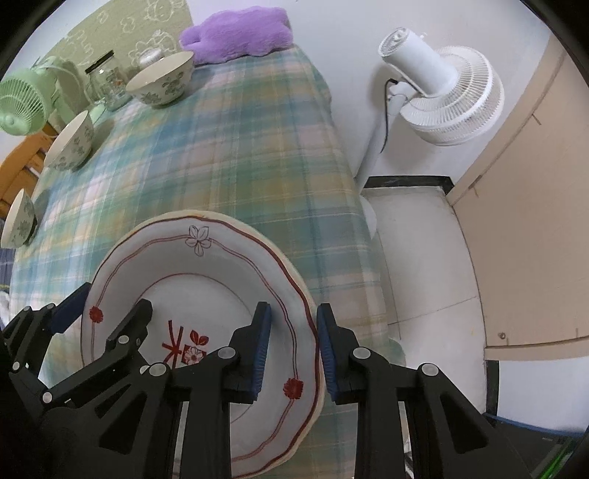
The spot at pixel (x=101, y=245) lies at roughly 19.5 centimetres from the camera.
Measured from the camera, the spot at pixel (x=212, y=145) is 22.9 centimetres away.
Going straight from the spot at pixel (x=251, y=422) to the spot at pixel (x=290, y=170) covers 20.9 centimetres.
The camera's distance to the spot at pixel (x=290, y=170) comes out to 21.1 centimetres.
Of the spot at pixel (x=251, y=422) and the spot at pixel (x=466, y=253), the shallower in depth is the spot at pixel (x=251, y=422).
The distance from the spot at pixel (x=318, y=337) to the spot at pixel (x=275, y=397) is 4.3 centimetres.
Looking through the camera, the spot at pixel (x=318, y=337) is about 9.8 centimetres away.
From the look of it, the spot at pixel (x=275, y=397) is 10.2 centimetres from the camera.
